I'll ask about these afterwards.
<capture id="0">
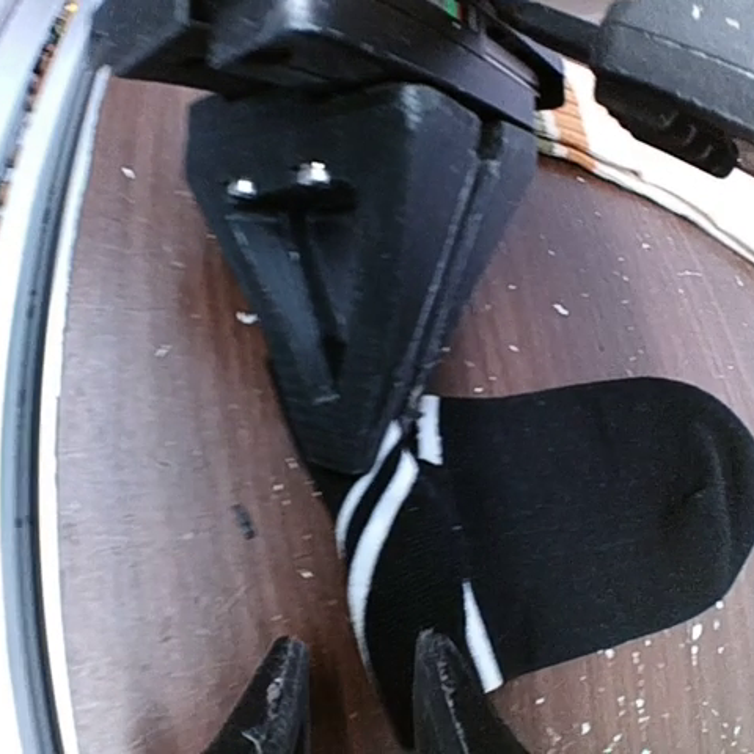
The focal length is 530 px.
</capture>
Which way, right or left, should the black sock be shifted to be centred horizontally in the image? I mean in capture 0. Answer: left
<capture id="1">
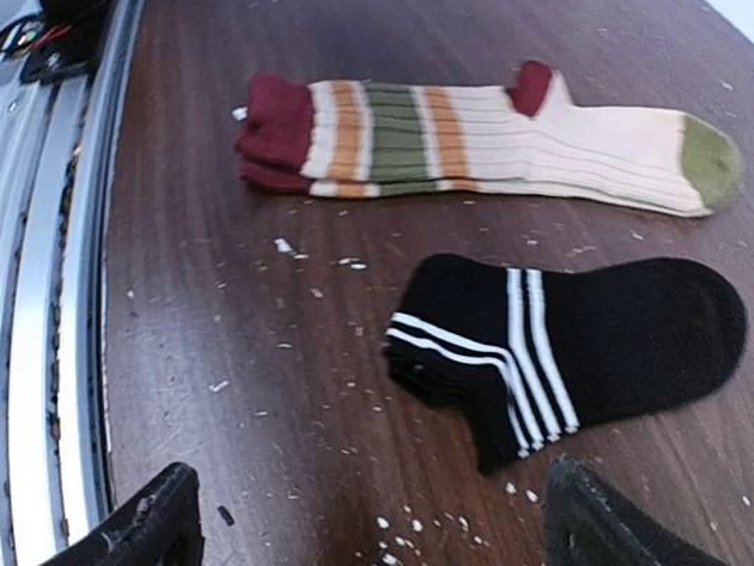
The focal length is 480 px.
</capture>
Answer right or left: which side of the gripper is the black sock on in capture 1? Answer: right
